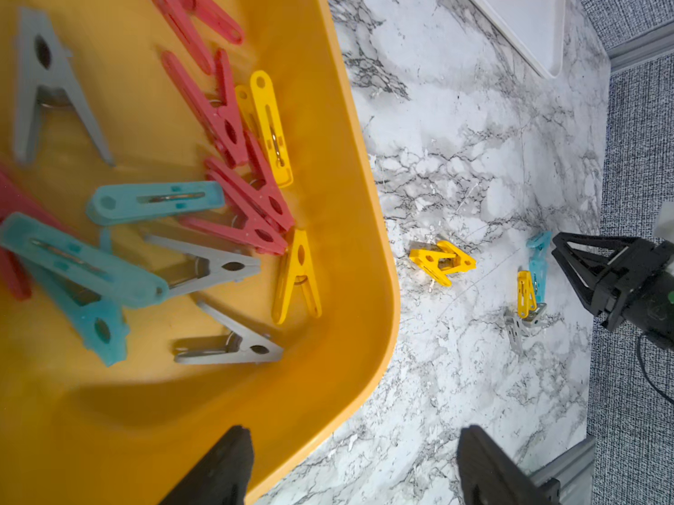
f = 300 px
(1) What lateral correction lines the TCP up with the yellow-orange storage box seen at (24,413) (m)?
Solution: 0.116 m left
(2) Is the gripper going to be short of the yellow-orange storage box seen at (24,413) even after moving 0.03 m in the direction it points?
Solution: no
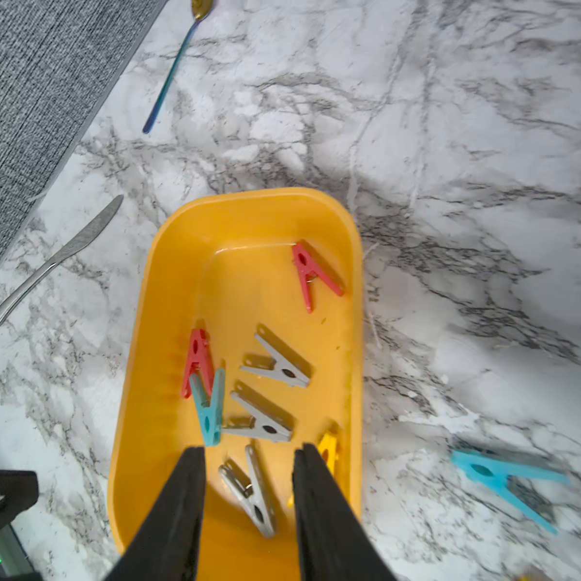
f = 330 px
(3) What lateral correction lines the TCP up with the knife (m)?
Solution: 0.235 m left
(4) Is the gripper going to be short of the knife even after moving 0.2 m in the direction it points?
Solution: yes
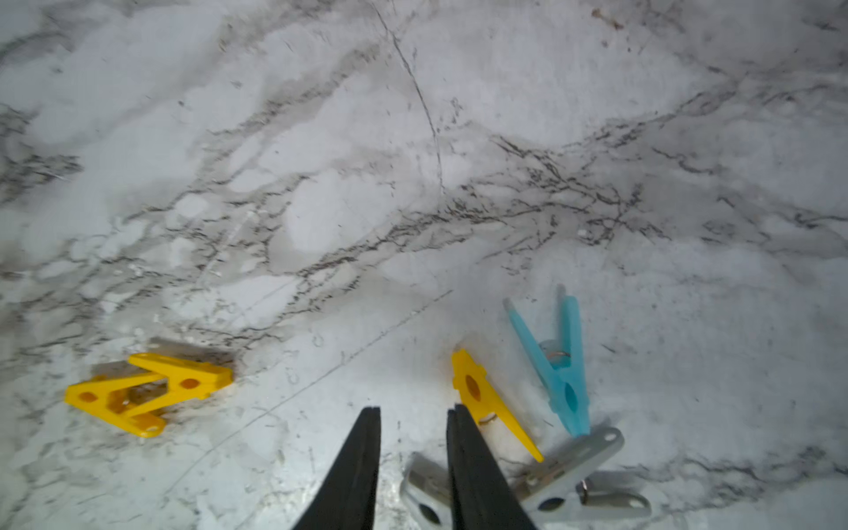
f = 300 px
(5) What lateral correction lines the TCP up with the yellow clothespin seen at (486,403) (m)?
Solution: 0.032 m right
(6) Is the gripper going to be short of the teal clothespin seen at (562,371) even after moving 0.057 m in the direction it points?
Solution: no
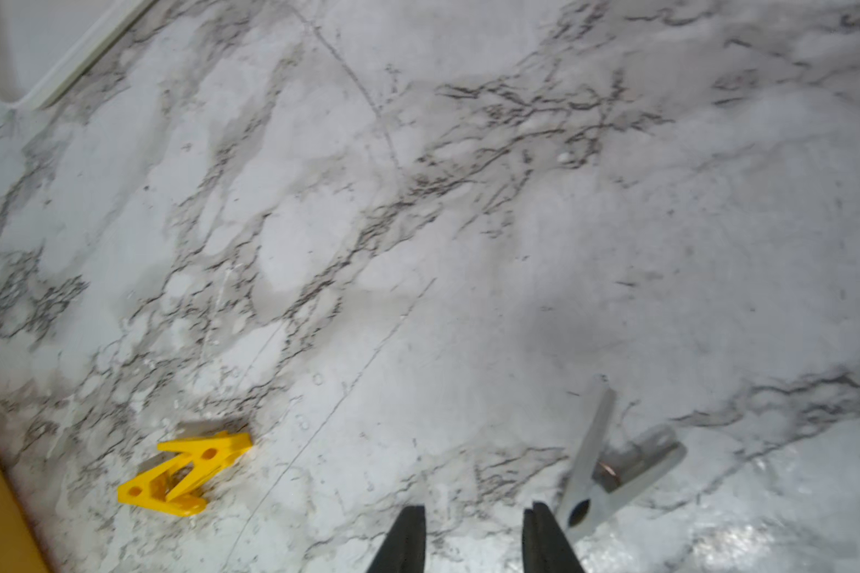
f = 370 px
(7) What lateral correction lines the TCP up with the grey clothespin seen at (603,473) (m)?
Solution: 0.047 m right
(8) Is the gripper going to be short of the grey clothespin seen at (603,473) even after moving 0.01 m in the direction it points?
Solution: yes
